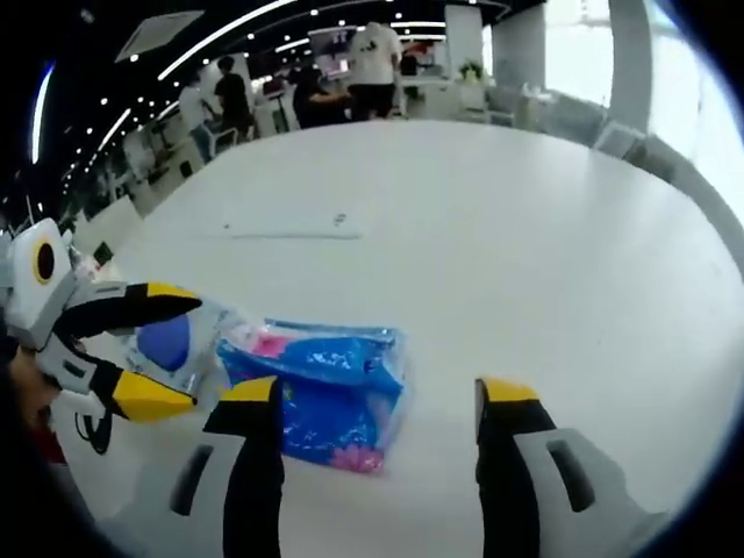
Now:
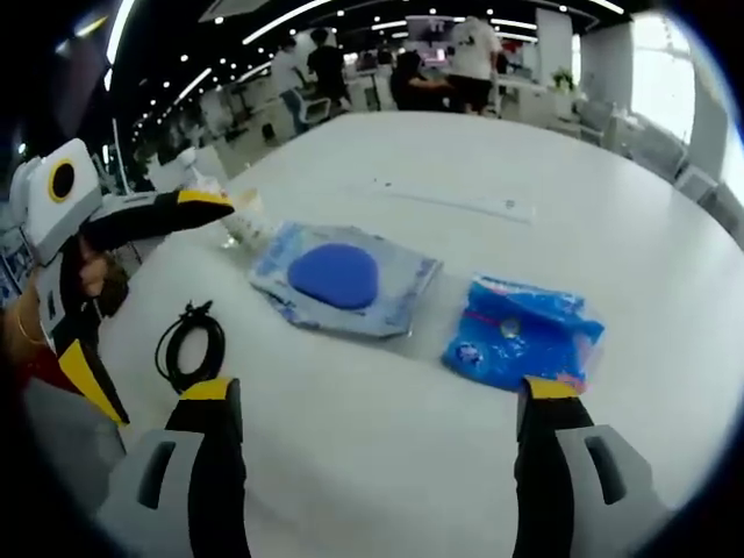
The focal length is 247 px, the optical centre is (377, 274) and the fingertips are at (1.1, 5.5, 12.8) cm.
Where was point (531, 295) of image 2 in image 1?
[322, 341]
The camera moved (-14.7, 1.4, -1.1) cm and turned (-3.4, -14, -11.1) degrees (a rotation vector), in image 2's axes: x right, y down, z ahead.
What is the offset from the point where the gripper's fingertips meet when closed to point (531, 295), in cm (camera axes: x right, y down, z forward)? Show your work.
Same point in image 1: (322, 341)
Lens distortion: too large to triangulate
Depth ≈ 20.5 cm
Right of the camera ≈ 15.0 cm
Down from the camera ≈ 2.1 cm
From the fingertips = (right, down, depth) − fingertips = (15.0, 2.1, 20.5) − (1.1, 5.5, 12.8) = (13.9, -3.4, 7.7) cm
Is that point where the fingertips would close? no
